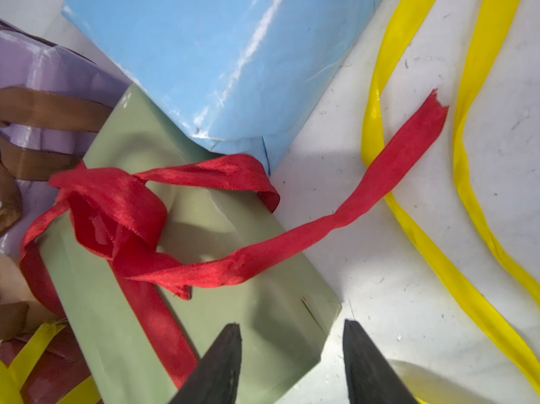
Query: Which side of the image, left or right, is farther from the red ribbon at (118, 212)?
a: left
b: right
Result: b
Query: Should a stitched panorama frame go on the left or right edge to reveal more space on the red ribbon at (118, 212)'s side of the gripper?
a: left
b: right
Result: a
